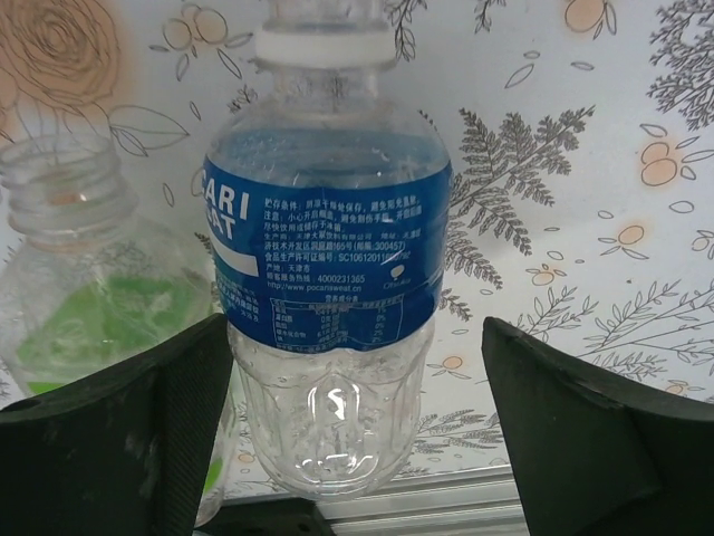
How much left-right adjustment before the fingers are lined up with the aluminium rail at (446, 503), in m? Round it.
0.06 metres right
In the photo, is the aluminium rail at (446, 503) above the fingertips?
No
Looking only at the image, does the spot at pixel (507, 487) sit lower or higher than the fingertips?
Lower
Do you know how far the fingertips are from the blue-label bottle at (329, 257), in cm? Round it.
Around 6 centimetres
